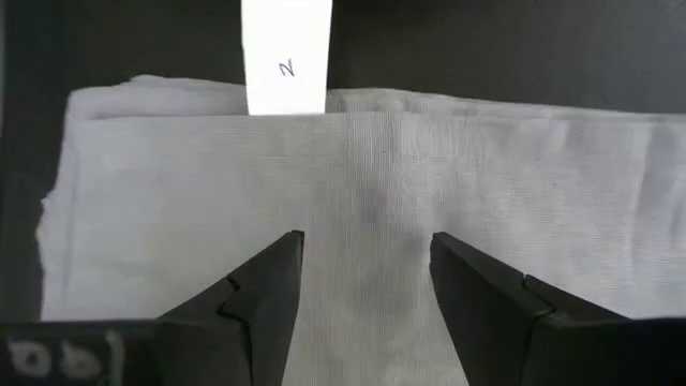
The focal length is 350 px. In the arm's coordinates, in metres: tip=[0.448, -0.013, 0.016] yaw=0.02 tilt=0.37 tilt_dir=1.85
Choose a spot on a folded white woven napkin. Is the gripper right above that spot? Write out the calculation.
Folded white woven napkin: pixel (364, 204)
Spot straight below the gripper: (376, 242)
Error right in the image ~ -0.004 m
Error up in the image ~ 0.014 m
Image right, in the arm's axes = (cos(yaw), sin(yaw)) = (cos(0.02), sin(0.02)) = (1.000, 0.020)
Image up, in the arm's axes = (-sin(yaw), cos(yaw)) = (-0.020, 1.000)
Move = error right * image right + error up * image up = -0.004 * (1.000, 0.020) + 0.014 * (-0.020, 1.000) = (-0.004, 0.014) m
Goal = tip + move = (0.448, -0.013) + (-0.004, 0.014) = (0.444, 0.001) m
Distance to move = sqrt((-0.004)**2 + 0.014**2) = 0.015 m
Lined up (within 0.02 m)? 0.015 < 0.02, so yes
